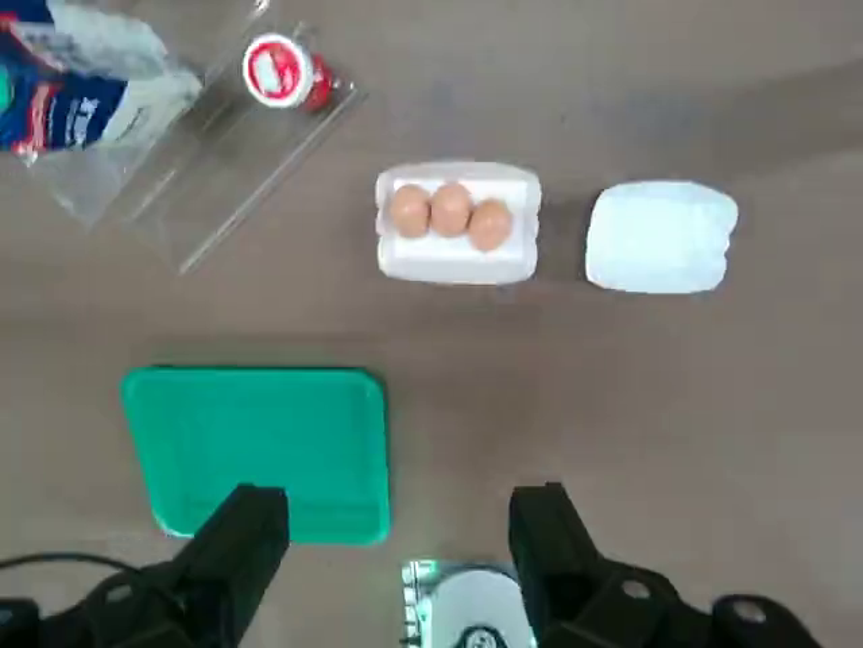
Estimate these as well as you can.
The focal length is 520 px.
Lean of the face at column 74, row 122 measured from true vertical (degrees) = 7
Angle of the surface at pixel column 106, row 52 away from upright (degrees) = 7
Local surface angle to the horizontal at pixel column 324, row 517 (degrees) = 24
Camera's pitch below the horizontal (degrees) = 69
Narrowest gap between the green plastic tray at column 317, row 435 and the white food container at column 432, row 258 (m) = 0.128
